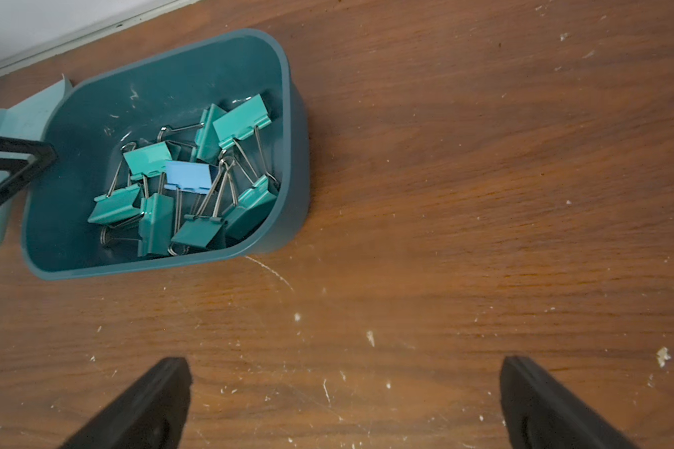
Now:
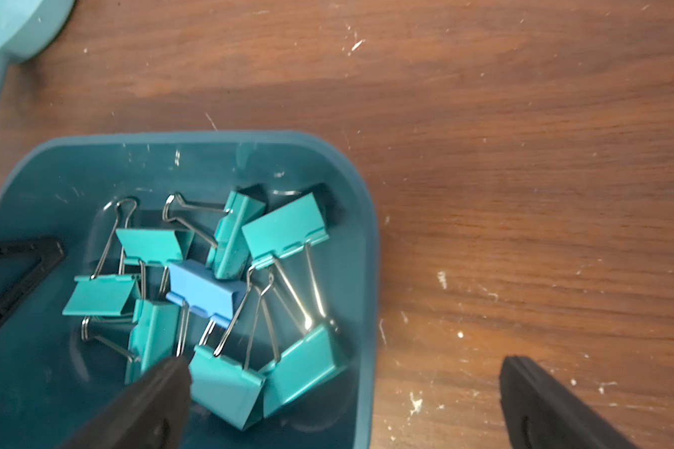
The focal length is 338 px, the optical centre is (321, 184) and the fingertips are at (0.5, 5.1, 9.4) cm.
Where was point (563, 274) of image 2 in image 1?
[463, 323]
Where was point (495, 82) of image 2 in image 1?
[398, 166]
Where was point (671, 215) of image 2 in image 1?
[541, 263]
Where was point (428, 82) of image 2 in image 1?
[348, 171]
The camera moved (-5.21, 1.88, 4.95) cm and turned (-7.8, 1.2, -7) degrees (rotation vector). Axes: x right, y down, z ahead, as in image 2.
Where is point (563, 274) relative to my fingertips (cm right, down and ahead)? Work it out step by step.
In image 1: (463, 323)
Lens distortion: small
With the camera's turn undone = (463, 323) rotated by (7.8, -1.2, 7) degrees = (434, 286)
Parallax in x = 434 - 563 = -129 px
Pixels from centre = 434 - 321 = 113 px
Depth = (focal length × move right - pixels from centre × move ahead) / parallax = (338 × (-5.21) - 113 × 4.95) / (-129) = (-1760.98 - 559.35) / (-129) = -2320.33 / (-129) = 18.0 cm
Right of the camera ≈ 12.9 cm
Down from the camera ≈ 4.5 cm
Offset = (right, down, depth) - fingertips = (12.9, 4.5, 18.0) - (0.5, 5.1, 9.4) = (12.4, -0.6, 8.6) cm
Between the fingers? no
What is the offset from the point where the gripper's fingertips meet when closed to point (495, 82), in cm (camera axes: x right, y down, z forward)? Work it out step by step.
In image 1: (398, 166)
Lens distortion: small
With the camera's turn undone = (398, 166) rotated by (7.8, -1.2, 7) degrees = (396, 129)
Parallax in x = 396 - 495 = -99 px
Pixels from centre = 396 - 321 = 75 px
Depth = (focal length × move right - pixels from centre × move ahead) / parallax = (338 × (-5.21) - 75 × 4.95) / (-99) = (-1760.98 - 371.25) / (-99) = -2132.23 / (-99) = 21.5 cm
Right of the camera ≈ 11.1 cm
Down from the camera ≈ -6.1 cm
Offset = (right, down, depth) - fingertips = (11.1, -6.1, 21.5) - (0.5, 5.1, 9.4) = (10.6, -11.2, 12.1) cm
Between the fingers? no
